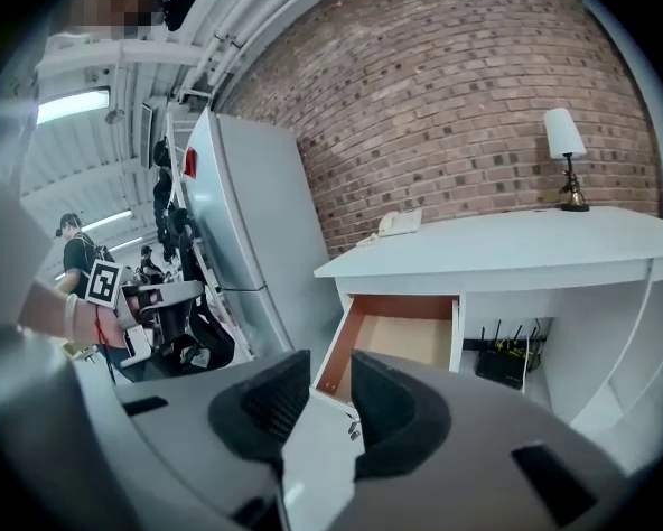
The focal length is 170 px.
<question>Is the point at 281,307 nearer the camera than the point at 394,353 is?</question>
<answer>no</answer>
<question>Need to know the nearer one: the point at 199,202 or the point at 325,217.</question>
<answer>the point at 199,202</answer>
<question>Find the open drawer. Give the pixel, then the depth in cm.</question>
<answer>404,333, 44 cm</answer>
